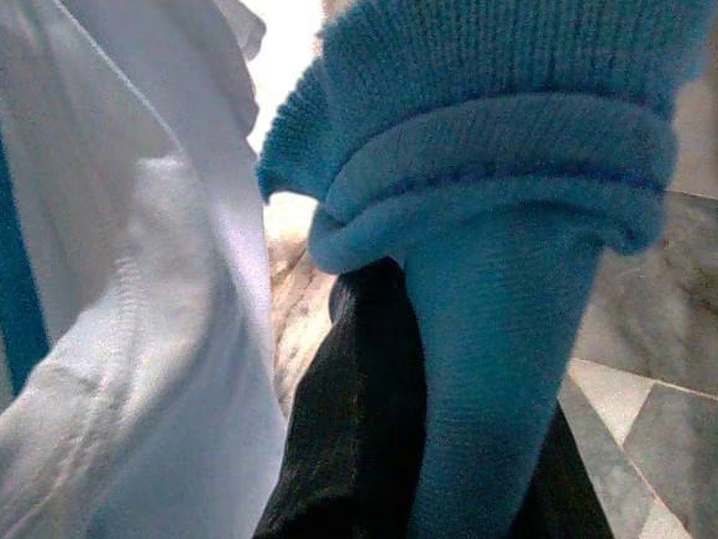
The distance between the lens and pixel [386, 136] is 6cm.
The image puts pixel [68, 137] at a depth of 17cm.
When pixel [115, 271] and pixel [559, 256] are compared by distance to the camera, the closer is pixel [559, 256].
Pixel [656, 522] has a depth from the camera of 63cm.
